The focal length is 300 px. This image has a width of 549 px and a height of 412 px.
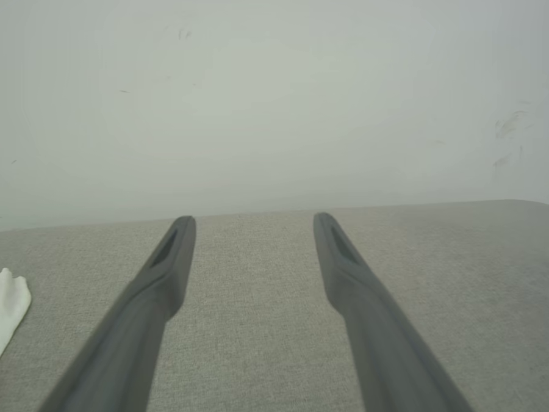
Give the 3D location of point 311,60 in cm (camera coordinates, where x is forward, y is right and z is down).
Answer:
(54.6, 6.7, -27.0)

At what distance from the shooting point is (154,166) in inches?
22.31

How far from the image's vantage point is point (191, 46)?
493mm

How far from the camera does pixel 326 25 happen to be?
1.727ft

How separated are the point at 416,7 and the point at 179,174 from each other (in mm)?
555

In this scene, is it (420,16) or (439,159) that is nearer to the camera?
(420,16)

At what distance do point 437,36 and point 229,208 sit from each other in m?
0.55

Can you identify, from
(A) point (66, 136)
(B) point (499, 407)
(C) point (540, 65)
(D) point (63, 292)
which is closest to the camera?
(B) point (499, 407)

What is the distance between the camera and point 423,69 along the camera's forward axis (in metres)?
0.60

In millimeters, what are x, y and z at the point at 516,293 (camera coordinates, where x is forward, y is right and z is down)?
(317, 261, 95)

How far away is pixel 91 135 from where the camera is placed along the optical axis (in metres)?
0.52

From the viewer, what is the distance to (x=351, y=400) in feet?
0.69

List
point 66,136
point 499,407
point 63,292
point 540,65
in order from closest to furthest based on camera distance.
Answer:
point 499,407 → point 63,292 → point 66,136 → point 540,65

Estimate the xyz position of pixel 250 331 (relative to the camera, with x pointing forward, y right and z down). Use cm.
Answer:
(25.7, -2.1, 10.8)

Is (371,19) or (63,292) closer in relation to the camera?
(63,292)

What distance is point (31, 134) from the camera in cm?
49.7

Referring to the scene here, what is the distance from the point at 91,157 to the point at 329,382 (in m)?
0.54

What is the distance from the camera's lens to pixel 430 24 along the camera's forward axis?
1.861 feet

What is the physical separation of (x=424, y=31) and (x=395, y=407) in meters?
0.69

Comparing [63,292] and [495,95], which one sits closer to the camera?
[63,292]

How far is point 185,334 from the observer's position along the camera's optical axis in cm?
25.1

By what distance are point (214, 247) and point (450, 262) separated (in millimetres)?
289

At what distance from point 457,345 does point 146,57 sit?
574 millimetres
